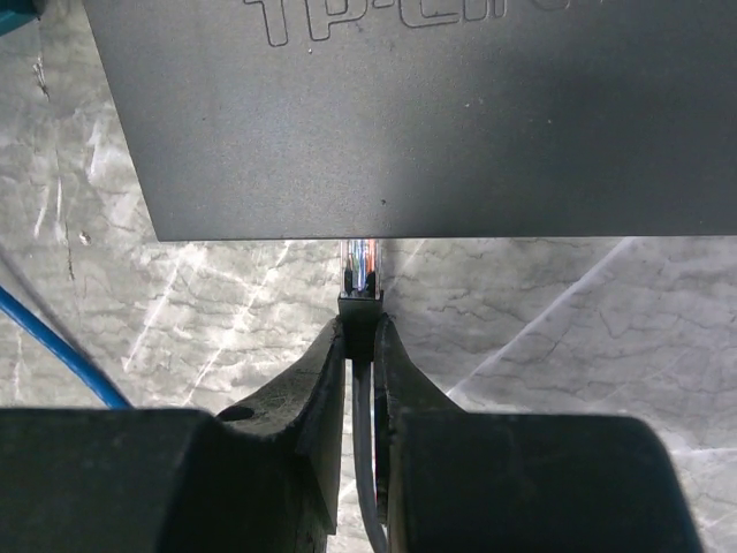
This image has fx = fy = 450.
**Question:** How much larger is the depth of pixel (95, 332) than that of pixel (82, 53)? Roughly is fine.
**Answer:** about 52 millimeters

**Question:** How much larger is the depth of pixel (24, 36) than that of pixel (448, 59)? Roughly is fine.
**Answer:** about 41 millimeters

**Question:** camera to pixel (694, 371) distance pls
Roughly is fine.
**Answer:** about 131 millimeters

**Question:** i need the depth for pixel (73, 53)
Roughly is fine.
**Answer:** about 135 millimeters

**Question:** Report the depth value at pixel (670, 283). Roughly is fine.
**Answer:** about 122 millimeters

**Question:** Give the 3D distance separating pixel (73, 53) and pixel (448, 59). Roughly is fine.
**Answer:** about 116 millimeters

